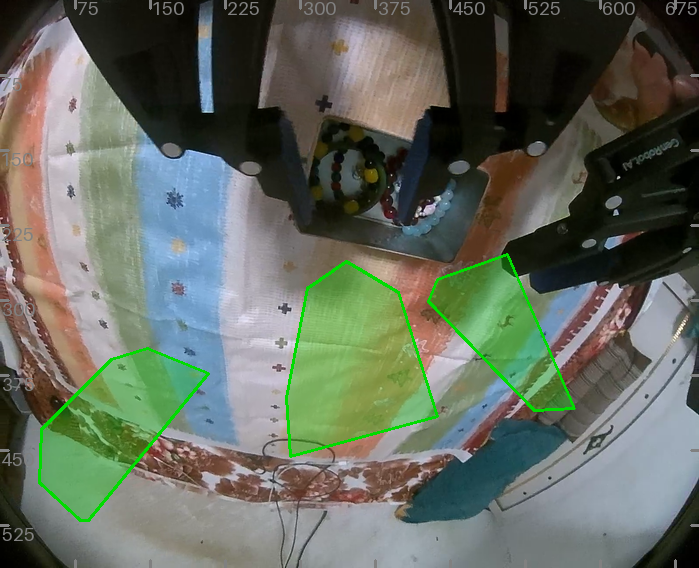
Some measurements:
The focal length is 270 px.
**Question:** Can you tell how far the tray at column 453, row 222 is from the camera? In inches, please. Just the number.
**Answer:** 9.2

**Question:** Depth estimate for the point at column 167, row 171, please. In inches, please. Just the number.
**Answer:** 8.2

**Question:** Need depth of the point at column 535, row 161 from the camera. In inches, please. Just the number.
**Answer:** 8.8

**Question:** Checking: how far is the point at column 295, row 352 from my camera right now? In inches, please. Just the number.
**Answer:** 14.1

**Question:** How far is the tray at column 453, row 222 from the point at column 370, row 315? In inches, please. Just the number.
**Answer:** 6.2

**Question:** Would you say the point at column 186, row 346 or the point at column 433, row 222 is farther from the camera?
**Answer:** point at column 186, row 346

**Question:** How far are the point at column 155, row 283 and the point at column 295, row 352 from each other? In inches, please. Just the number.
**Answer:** 8.4

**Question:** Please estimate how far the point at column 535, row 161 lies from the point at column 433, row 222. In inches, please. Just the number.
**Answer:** 5.8

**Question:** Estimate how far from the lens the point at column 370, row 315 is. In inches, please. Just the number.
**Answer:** 13.2

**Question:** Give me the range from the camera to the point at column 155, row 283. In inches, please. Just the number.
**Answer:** 10.9

